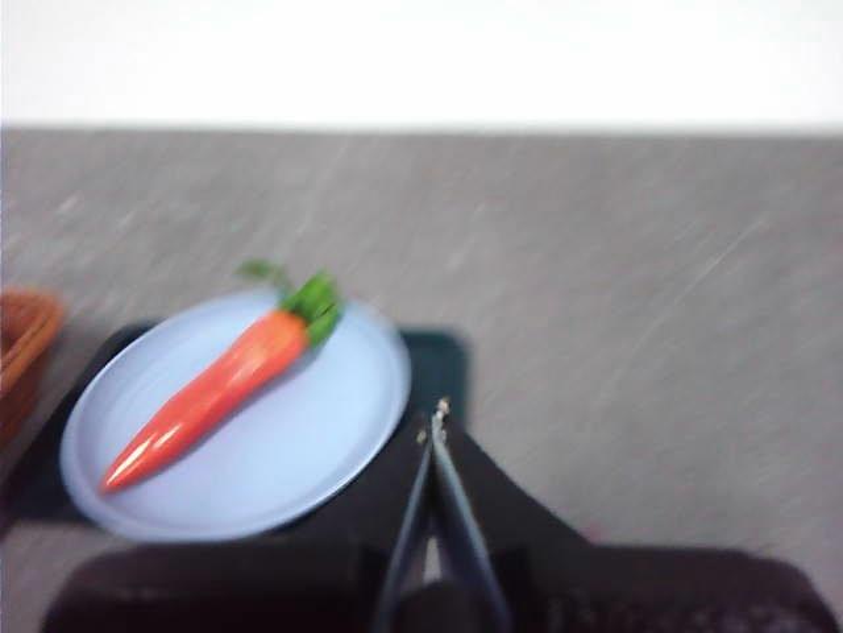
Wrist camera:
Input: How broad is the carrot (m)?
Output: around 0.029 m
